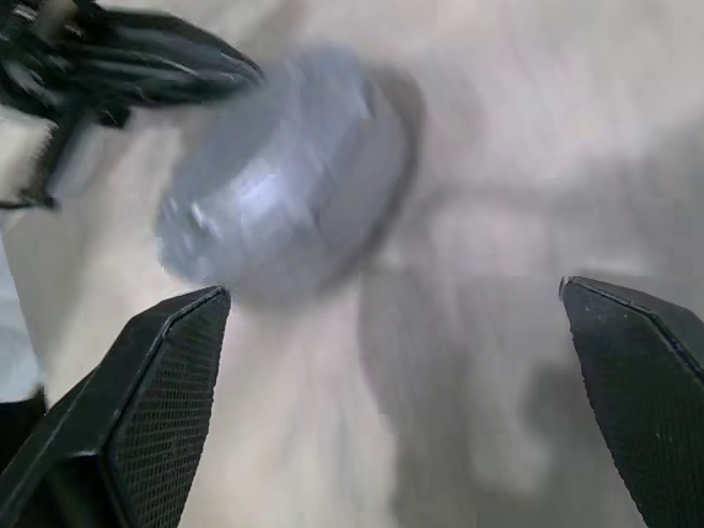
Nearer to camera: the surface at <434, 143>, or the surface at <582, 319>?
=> The surface at <582, 319>
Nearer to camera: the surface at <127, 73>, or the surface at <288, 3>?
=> The surface at <127, 73>
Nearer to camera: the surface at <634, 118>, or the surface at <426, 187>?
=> The surface at <634, 118>
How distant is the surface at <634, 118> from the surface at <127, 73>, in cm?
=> About 15.1 centimeters
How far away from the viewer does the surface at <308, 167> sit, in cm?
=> About 13.2 centimeters
